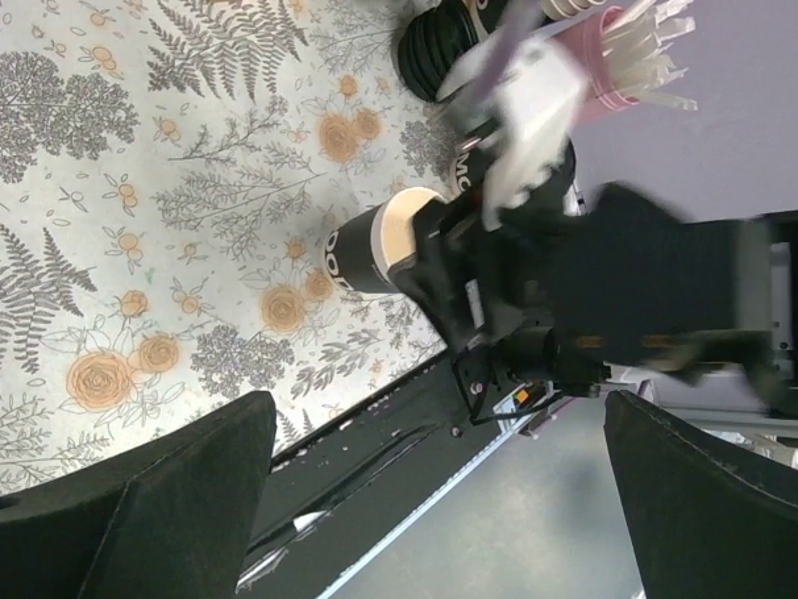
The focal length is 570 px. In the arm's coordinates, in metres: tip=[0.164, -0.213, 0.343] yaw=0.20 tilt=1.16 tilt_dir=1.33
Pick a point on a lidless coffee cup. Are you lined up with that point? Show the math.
Lidless coffee cup: pixel (379, 248)
Where the gripper would land if it went straight down: (102, 384)
Gap right in the picture ≈ 0.154 m
Gap up in the picture ≈ 0.104 m
Picture right, in the arm's axes = (cos(yaw), sin(yaw)) = (cos(0.20), sin(0.20)) = (0.980, 0.199)
Picture up, in the arm's axes = (-sin(yaw), cos(yaw)) = (-0.199, 0.980)
Move = gap right × picture right + gap up × picture up = 0.154 × (0.980, 0.199) + 0.104 × (-0.199, 0.980) = (0.130, 0.133) m
New position = tip + move = (0.164, -0.213) + (0.130, 0.133) = (0.294, -0.080) m
Distance to move = √(0.130² + 0.133²) = 0.186 m
Lined up (within 0.02 m)? 0.186 ≥ 0.02, so no
